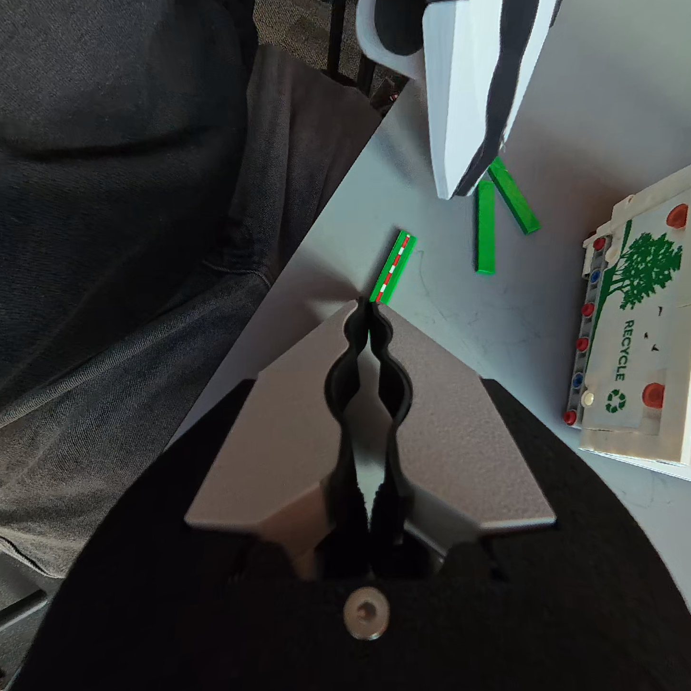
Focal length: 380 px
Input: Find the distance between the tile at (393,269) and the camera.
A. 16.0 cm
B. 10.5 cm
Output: A. 16.0 cm
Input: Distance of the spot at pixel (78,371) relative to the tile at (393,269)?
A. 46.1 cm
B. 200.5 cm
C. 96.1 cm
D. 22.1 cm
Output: D. 22.1 cm
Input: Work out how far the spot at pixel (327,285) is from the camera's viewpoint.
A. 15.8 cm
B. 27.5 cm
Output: A. 15.8 cm
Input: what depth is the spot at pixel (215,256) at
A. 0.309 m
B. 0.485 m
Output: A. 0.309 m
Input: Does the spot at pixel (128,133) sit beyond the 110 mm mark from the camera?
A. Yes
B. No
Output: A. Yes
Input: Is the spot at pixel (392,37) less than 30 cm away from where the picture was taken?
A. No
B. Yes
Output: B. Yes
